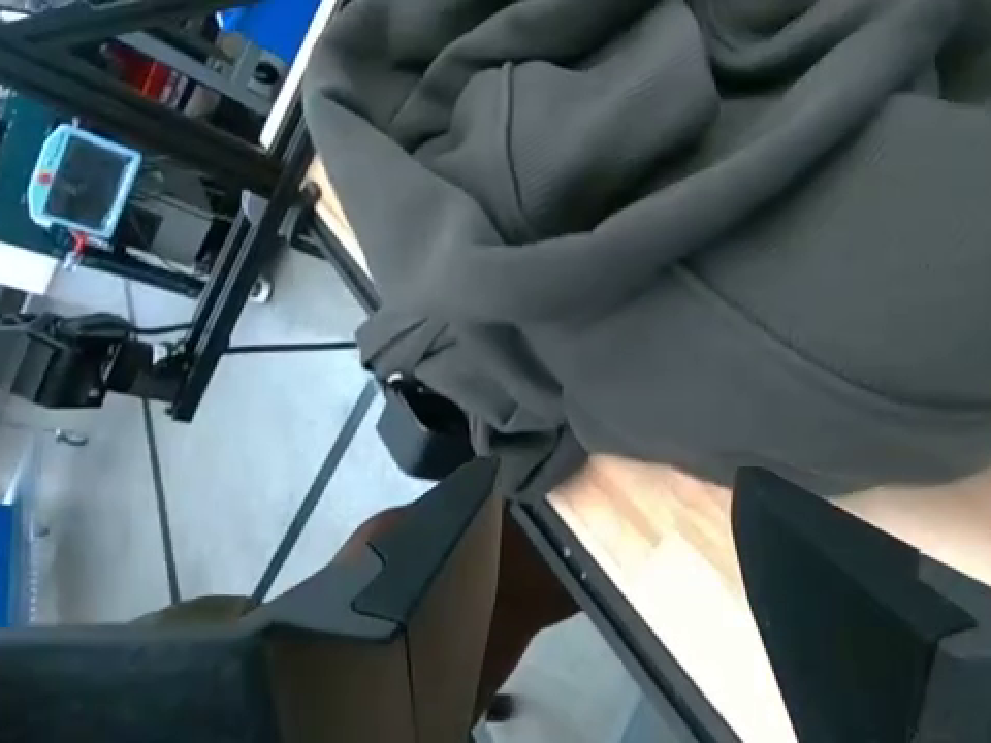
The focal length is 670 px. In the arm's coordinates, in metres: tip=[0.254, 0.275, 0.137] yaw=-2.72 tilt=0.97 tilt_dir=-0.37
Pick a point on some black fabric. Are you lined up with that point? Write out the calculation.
Black fabric: pixel (783, 236)
Where the gripper would land if it went straight down: (909, 519)
Offset right in the image ≈ 0.003 m
Offset up in the image ≈ 0.065 m
Image right, in the arm's axes = (cos(yaw), sin(yaw)) = (cos(-2.72), sin(-2.72)) = (-0.912, -0.409)
Image up, in the arm's axes = (-sin(yaw), cos(yaw)) = (0.409, -0.912)
Move = offset right × image right + offset up × image up = 0.003 × (-0.912, -0.409) + 0.065 × (0.409, -0.912) = (0.024, -0.061) m
Goal = tip + move = (0.254, 0.275) + (0.024, -0.061) = (0.278, 0.214) m
Length of the move = √(0.024² + (-0.061)²) = 0.066 m
Lined up (within 0.02 m)? 0.066 ≥ 0.02, so no
